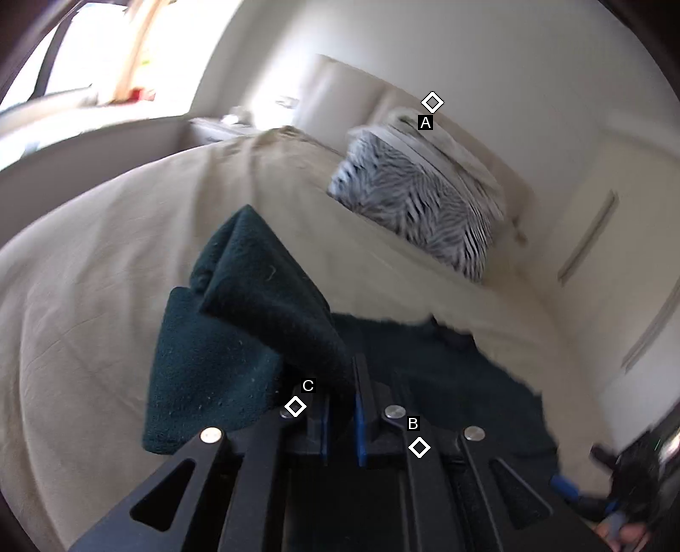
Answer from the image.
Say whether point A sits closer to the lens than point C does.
No.
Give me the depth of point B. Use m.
Around 0.061 m.
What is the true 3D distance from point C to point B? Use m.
Around 0.042 m.
